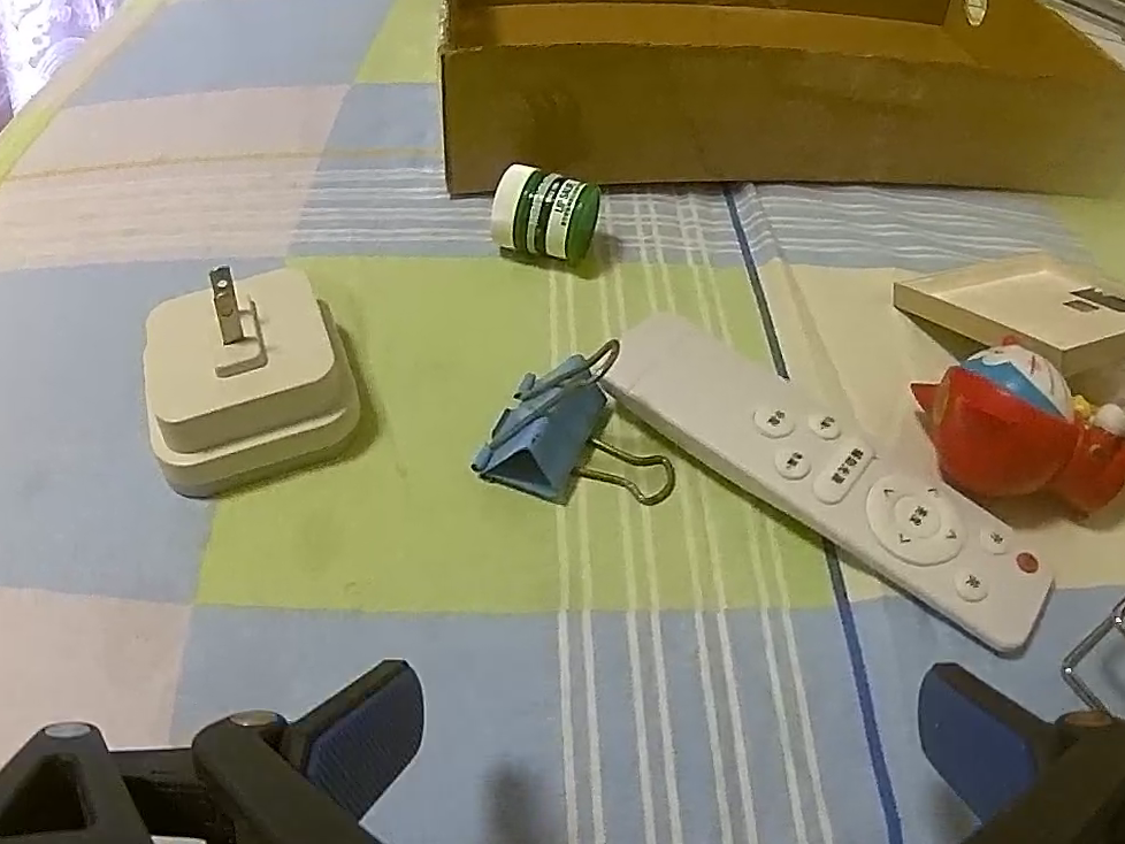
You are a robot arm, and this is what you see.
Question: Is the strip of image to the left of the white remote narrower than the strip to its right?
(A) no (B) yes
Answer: (A)

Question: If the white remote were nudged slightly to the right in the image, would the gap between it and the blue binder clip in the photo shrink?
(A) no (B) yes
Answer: (A)

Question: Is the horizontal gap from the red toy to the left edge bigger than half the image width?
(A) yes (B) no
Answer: (A)

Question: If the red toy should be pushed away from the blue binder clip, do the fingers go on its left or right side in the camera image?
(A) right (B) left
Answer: (B)

